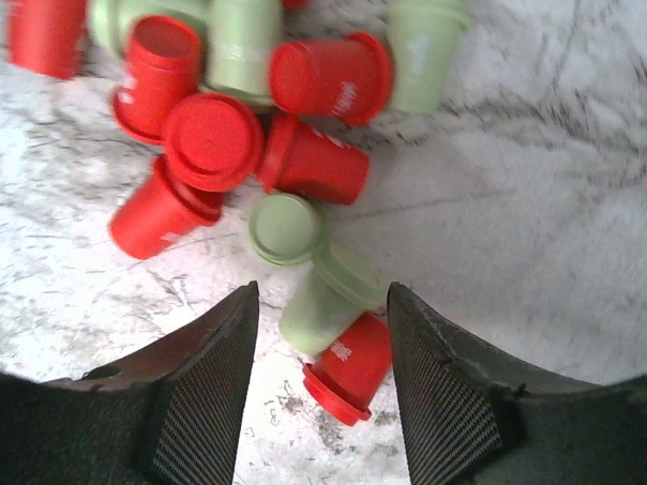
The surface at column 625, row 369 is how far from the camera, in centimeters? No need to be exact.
21 centimeters.

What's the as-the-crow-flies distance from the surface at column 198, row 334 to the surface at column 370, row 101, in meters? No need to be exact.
0.12 meters.

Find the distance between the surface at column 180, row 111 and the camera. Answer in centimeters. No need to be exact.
15 centimeters.

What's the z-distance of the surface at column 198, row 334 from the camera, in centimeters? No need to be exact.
10 centimeters.

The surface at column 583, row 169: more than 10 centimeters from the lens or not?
Yes.

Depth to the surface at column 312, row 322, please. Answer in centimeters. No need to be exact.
18 centimeters.

